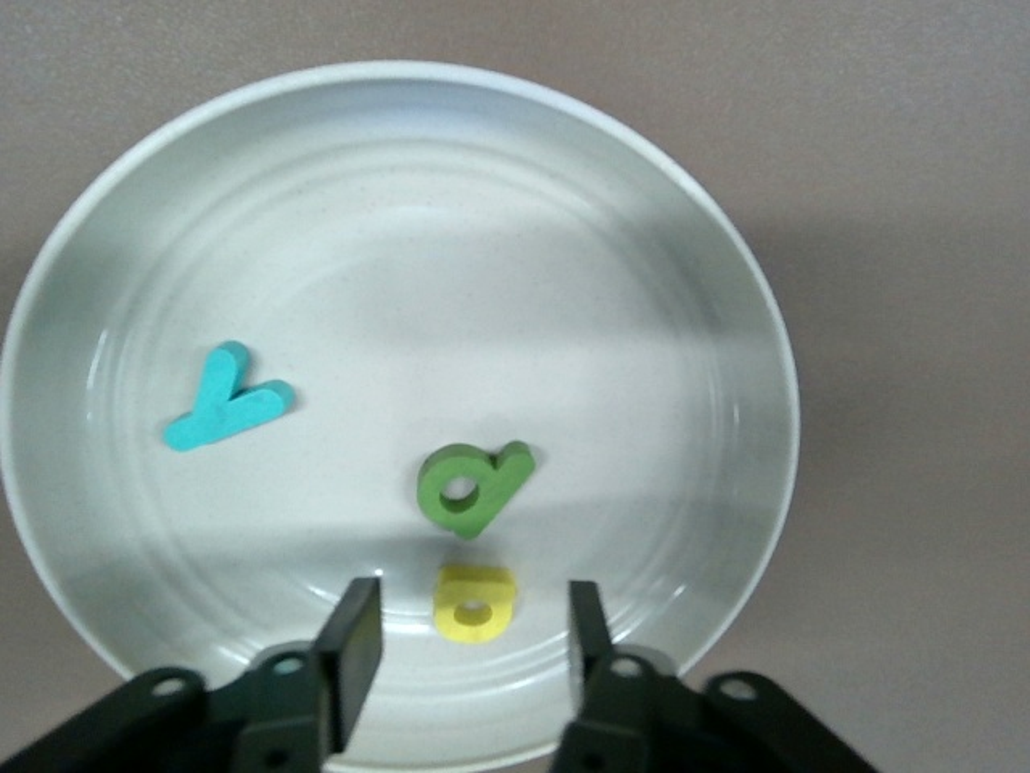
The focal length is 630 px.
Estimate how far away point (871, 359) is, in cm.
18.8
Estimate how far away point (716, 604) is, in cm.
18.4
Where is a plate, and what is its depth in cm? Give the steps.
Position in the image: (441, 248)
Edges: (40, 253), (763, 566)
Size in pixels = sqrt((763 - 40)^2 + (566 - 253)^2) = 788 px
Real size: about 19.3 cm
Depth = focal length * real size / size in pixels = 630 * 19.3 / 788 = 15.4 cm
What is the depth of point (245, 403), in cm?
16.4
